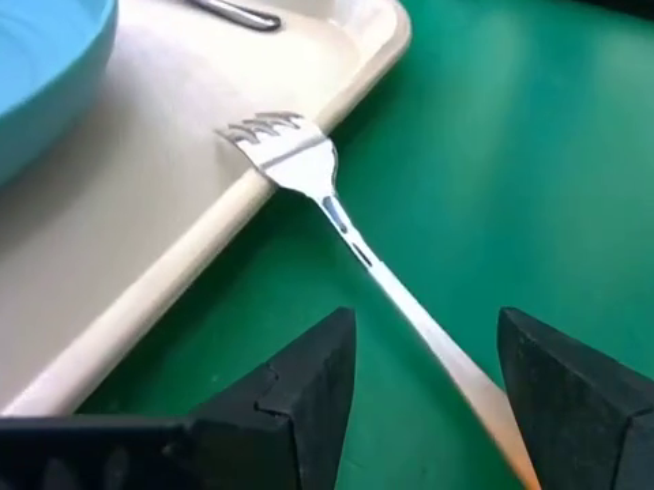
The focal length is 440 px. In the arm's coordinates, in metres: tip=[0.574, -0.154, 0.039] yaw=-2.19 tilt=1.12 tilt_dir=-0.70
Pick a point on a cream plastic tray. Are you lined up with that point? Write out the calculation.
Cream plastic tray: at (79, 252)
Spot straight below the gripper: (408, 379)
Gap right in the picture ≈ -0.109 m
Gap up in the picture ≈ 0.037 m
Picture right, in the arm's axes = (cos(yaw), sin(yaw)) = (cos(-2.19), sin(-2.19)) = (-0.580, -0.814)
Picture up, in the arm's axes = (-sin(yaw), cos(yaw)) = (0.814, -0.580)
Move = gap right * picture right + gap up * picture up = -0.109 * (-0.580, -0.814) + 0.037 * (0.814, -0.580) = (0.093, 0.067) m
New position = tip + move = (0.574, -0.154) + (0.093, 0.067) = (0.667, -0.087) m
Distance to move = sqrt(0.093^2 + 0.067^2) = 0.115 m
Lined up (within 0.02 m)? 0.115 >= 0.02, so no
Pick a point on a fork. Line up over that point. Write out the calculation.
Fork: at (285, 144)
Spot straight below the gripper: (408, 379)
Gap right in the picture ≈ -0.047 m
Gap up in the picture ≈ 0.073 m
Picture right, in the arm's axes = (cos(yaw), sin(yaw)) = (cos(-2.19), sin(-2.19)) = (-0.580, -0.814)
Picture up, in the arm's axes = (-sin(yaw), cos(yaw)) = (0.814, -0.580)
Move = gap right * picture right + gap up * picture up = -0.047 * (-0.580, -0.814) + 0.073 * (0.814, -0.580) = (0.087, -0.004) m
New position = tip + move = (0.574, -0.154) + (0.087, -0.004) = (0.661, -0.158) m
Distance to move = sqrt(0.087^2 + (-0.004)^2) = 0.087 m
Lined up to begin with (within 0.02 m)? 0.087 >= 0.02, so no
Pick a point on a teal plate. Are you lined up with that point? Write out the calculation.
Teal plate: at (27, 46)
Spot straight below the gripper: (408, 379)
Gap right in the picture ≈ -0.171 m
Gap up in the picture ≈ 0.136 m
Picture right, in the arm's axes = (cos(yaw), sin(yaw)) = (cos(-2.19), sin(-2.19)) = (-0.580, -0.814)
Picture up, in the arm's axes = (-sin(yaw), cos(yaw)) = (0.814, -0.580)
Move = gap right * picture right + gap up * picture up = -0.171 * (-0.580, -0.814) + 0.136 * (0.814, -0.580) = (0.210, 0.060) m
New position = tip + move = (0.574, -0.154) + (0.210, 0.060) = (0.784, -0.094) m
Distance to move = sqrt(0.210^2 + 0.060^2) = 0.218 m
Lined up (within 0.02 m)? 0.218 >= 0.02, so no
